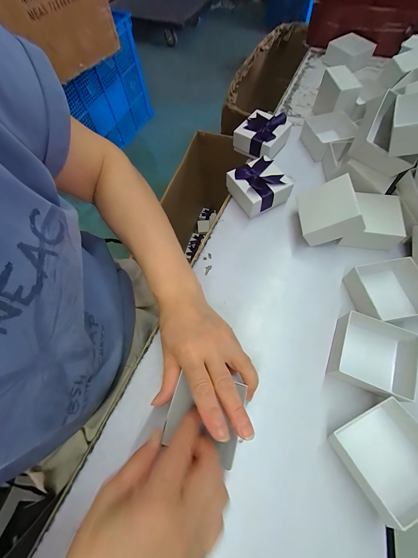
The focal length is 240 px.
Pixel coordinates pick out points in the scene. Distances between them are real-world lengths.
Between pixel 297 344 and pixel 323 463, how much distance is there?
11.1 centimetres

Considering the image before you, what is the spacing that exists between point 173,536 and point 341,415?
0.187m

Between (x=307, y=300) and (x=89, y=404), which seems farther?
(x=307, y=300)

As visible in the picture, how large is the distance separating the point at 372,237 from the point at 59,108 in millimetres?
359

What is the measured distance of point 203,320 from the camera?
0.239 metres

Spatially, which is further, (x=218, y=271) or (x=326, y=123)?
(x=326, y=123)

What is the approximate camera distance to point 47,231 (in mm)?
164

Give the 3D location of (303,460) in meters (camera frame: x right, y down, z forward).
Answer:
(0.090, 0.173, 0.228)

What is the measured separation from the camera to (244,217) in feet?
1.192

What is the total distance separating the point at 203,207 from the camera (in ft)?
4.121

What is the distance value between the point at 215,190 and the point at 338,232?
89.4cm

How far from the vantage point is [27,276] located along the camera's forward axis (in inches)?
5.91

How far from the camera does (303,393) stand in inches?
9.98

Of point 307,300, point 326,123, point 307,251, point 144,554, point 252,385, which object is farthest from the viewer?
point 326,123

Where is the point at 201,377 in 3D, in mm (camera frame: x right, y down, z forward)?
(-7, 83, 201)

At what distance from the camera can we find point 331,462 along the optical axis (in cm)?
22.3

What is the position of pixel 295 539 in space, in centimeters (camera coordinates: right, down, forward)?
(7.5, 22.5, 20.5)

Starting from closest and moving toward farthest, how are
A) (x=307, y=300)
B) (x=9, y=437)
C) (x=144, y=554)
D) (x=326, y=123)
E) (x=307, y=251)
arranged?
1. (x=144, y=554)
2. (x=9, y=437)
3. (x=307, y=300)
4. (x=307, y=251)
5. (x=326, y=123)

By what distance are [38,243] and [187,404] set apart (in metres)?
0.178

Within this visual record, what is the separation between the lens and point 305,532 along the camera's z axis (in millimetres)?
206

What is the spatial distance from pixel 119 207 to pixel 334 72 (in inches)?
16.89

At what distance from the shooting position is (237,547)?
207 mm

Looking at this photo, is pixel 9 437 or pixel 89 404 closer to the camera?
pixel 9 437
